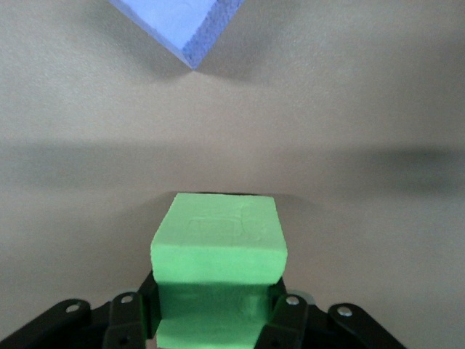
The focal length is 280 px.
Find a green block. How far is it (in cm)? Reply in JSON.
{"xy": [219, 252], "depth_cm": 12.0}
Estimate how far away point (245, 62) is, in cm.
17.4
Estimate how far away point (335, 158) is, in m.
0.189
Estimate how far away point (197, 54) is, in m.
0.149
